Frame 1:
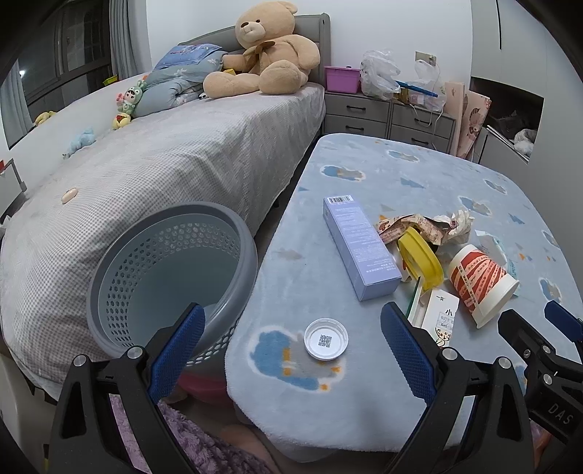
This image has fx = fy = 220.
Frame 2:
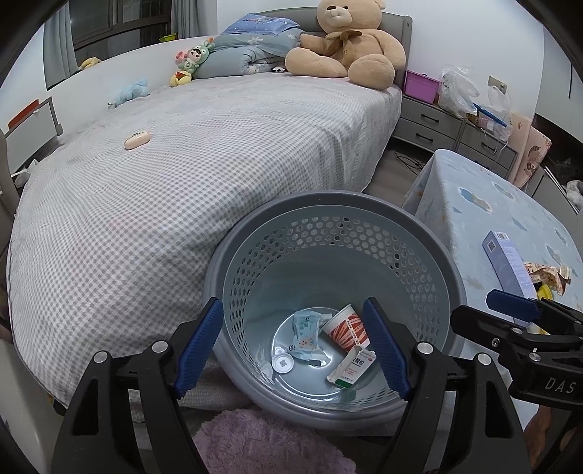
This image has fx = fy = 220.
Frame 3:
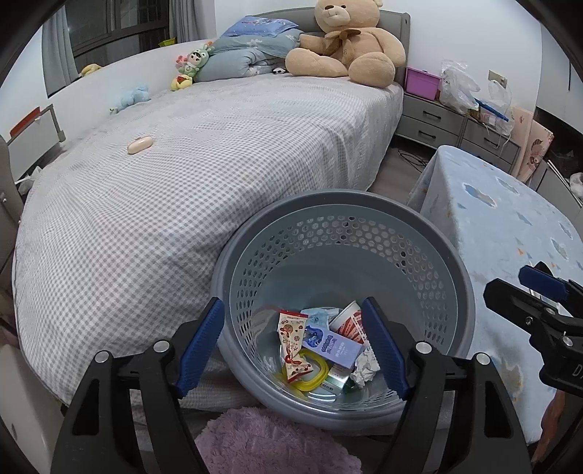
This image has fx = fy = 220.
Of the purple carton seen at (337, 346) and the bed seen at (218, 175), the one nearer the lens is the bed.
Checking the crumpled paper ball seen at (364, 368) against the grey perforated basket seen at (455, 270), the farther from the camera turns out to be the crumpled paper ball.
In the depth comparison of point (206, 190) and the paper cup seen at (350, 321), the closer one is point (206, 190).
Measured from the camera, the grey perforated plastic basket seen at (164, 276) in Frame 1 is 15.0 inches away.
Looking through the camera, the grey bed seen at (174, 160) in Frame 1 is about 15.4 inches away.
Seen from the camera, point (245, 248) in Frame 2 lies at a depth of 9.9 inches.
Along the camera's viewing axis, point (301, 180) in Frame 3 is 11.9 inches out.
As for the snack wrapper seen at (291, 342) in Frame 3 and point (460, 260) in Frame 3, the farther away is the snack wrapper seen at (291, 342) in Frame 3.
